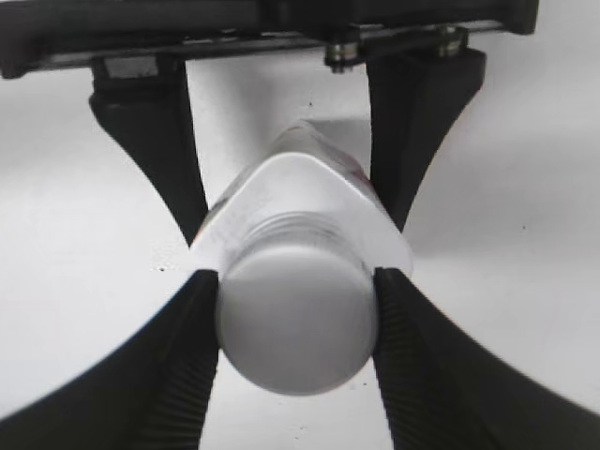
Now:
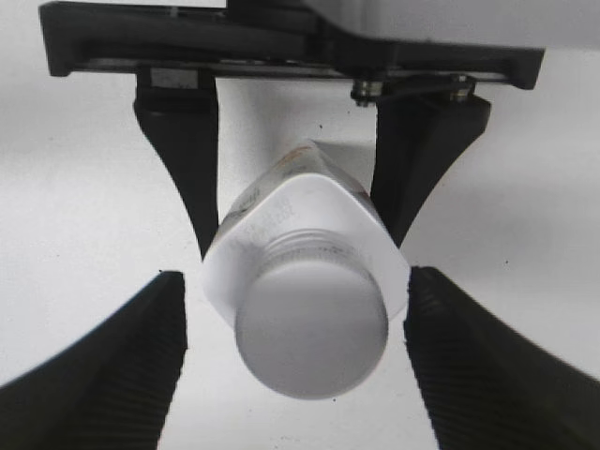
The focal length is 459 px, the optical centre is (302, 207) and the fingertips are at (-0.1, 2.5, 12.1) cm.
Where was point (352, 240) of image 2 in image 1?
[337, 220]
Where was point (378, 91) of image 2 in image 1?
[353, 53]
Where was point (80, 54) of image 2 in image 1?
[32, 54]
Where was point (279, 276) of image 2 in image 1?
[254, 266]
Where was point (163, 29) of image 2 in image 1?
[108, 14]
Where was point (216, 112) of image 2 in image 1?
[184, 98]
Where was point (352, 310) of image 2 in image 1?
[336, 297]
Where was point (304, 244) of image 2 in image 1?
[281, 229]
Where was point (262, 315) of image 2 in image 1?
[240, 309]
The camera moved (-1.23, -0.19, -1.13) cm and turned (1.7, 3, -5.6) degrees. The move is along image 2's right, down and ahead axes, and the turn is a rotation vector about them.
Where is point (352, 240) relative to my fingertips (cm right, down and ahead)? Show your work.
In image 1: (337, 220)
Lens distortion: small
Without the rotation = (337, 220) rotated by (-1.7, -3, 5.6) degrees = (311, 236)
Parallax in x = 311 - 352 = -41 px
Pixels from centre = 311 - 302 = 9 px
Depth = (focal length * move right - pixels from centre * move ahead) / parallax = (459 * (-1.23) - 9 * (-1.13)) / (-41) = (-564.57 - (-10.17)) / (-41) = -554.4 / (-41) = 13.5 cm
Right of the camera = (x - centre x) * depth / focal length = (352 - 302) * 13.5 / 459 = 1.5 cm
Down from the camera = (y - centre y) * depth / focal length = (240 - 207) * 13.5 / 459 = 1.0 cm
From the fingertips = (right, down, depth) - fingertips = (1.5, 1.0, 13.5) - (-0.1, 2.5, 12.1) = (1.6, -1.5, 1.4) cm
If I closed now, would that point be between the fingertips? no
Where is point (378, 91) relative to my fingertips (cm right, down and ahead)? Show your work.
In image 1: (353, 53)
Lens distortion: small
Without the rotation = (353, 53) rotated by (-1.7, -3, 5.6) degrees = (342, 73)
Parallax in x = 342 - 378 = -36 px
Pixels from centre = 342 - 302 = 40 px
Depth = (focal length * move right - pixels from centre * move ahead) / parallax = (459 * (-1.23) - 40 * (-1.13)) / (-36) = (-564.57 - (-45.2)) / (-36) = -519.37 / (-36) = 14.4 cm
Right of the camera = (x - centre x) * depth / focal length = (378 - 302) * 14.4 / 459 = 2.4 cm
Down from the camera = (y - centre y) * depth / focal length = (91 - 207) * 14.4 / 459 = -3.6 cm
From the fingertips = (right, down, depth) - fingertips = (2.4, -3.6, 14.4) - (-0.1, 2.5, 12.1) = (2.5, -6.1, 2.3) cm
If I closed now, would that point be between the fingertips? no
